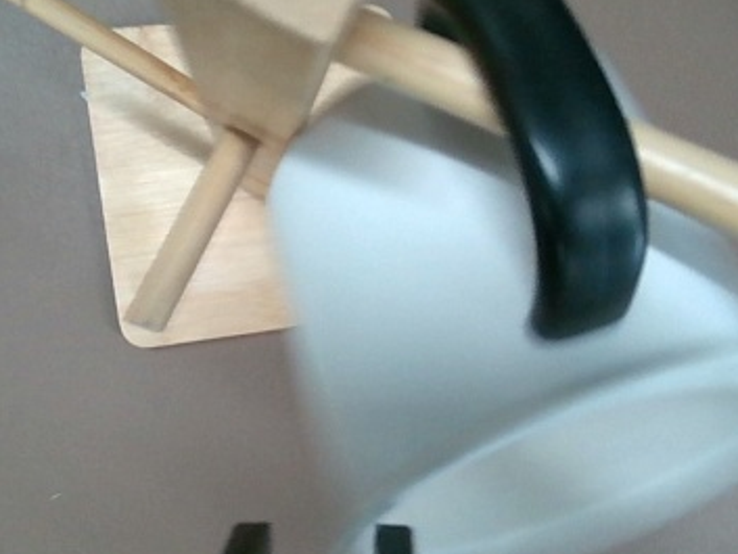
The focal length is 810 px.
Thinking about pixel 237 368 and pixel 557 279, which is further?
pixel 237 368

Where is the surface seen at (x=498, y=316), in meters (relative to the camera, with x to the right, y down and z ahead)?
(0.022, 0.007, 0.140)

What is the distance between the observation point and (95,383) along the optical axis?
0.420m

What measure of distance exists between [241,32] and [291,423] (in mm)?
338

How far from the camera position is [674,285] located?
0.459 feet

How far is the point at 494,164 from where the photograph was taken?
0.141m

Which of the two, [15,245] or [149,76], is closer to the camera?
[149,76]

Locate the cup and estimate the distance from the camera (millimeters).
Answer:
(532, 389), 141 millimeters

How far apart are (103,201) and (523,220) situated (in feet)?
1.037

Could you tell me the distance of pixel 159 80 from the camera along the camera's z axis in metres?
0.261

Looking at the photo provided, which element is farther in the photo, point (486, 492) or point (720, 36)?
point (720, 36)

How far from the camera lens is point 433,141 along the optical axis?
0.482 feet

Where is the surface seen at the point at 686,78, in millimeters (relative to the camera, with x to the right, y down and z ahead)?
(182, -114, 464)

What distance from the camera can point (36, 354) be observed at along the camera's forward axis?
0.415m

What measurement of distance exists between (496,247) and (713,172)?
0.037 meters

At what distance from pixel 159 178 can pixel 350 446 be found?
11.63 inches

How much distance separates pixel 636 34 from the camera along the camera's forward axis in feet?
1.504

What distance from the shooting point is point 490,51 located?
0.123 metres
